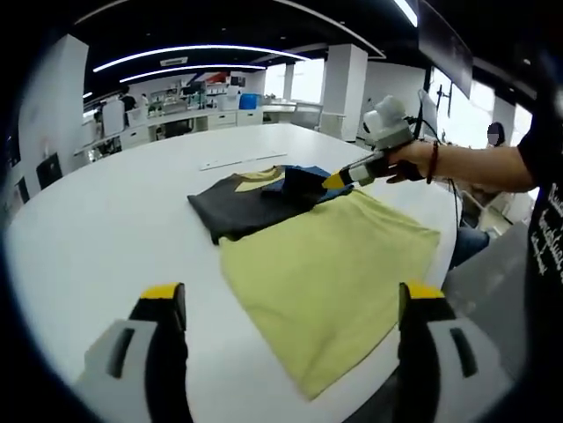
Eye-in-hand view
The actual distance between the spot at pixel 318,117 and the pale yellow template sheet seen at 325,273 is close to 2.8 m.
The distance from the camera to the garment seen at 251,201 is 0.4 m.
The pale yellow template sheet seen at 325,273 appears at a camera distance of 0.2 m.
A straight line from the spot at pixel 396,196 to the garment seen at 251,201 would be 0.4 m long.
